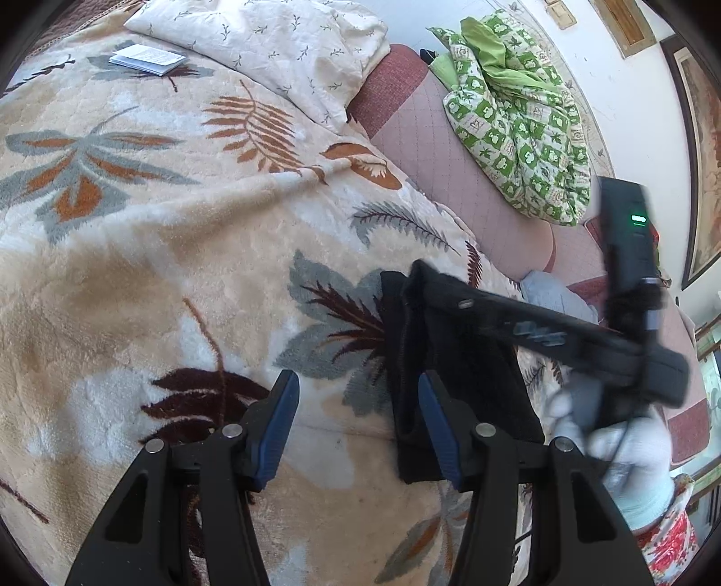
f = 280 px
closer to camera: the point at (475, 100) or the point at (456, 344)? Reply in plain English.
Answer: The nearer one is the point at (456, 344).
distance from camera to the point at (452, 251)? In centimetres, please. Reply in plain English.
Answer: Around 43.4cm.
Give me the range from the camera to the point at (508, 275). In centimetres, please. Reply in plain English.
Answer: The camera is 69.3cm from the point at (508, 275).
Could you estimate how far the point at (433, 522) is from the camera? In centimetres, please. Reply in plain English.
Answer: About 15.2cm.
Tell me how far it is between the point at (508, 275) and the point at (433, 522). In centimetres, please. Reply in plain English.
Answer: My estimate is 69.4cm.
